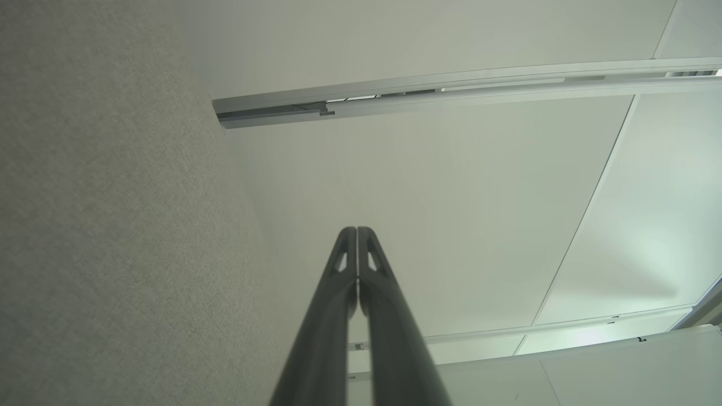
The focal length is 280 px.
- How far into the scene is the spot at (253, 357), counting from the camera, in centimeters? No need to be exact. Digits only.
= 35
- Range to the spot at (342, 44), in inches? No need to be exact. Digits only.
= 22
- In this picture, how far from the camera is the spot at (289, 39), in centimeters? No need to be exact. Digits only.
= 53
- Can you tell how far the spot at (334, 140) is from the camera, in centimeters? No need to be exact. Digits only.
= 67
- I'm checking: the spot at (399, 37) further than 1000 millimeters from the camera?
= Nope.
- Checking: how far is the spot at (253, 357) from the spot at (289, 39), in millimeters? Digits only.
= 559
